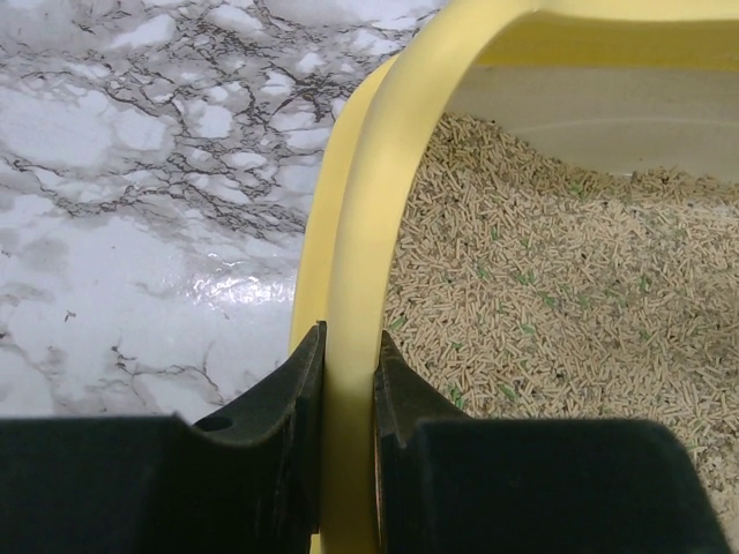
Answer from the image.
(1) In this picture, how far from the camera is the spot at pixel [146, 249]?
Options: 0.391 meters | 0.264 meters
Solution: 0.264 meters
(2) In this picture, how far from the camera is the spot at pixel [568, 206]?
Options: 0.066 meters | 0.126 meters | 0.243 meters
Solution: 0.243 meters
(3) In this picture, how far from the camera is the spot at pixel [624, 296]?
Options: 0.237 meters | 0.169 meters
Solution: 0.237 meters
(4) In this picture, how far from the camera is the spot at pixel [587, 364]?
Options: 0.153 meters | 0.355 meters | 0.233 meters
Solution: 0.233 meters
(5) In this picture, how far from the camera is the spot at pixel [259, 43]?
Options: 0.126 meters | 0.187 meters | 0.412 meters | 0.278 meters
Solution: 0.278 meters
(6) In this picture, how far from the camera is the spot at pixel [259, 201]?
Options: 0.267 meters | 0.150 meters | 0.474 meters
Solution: 0.267 meters
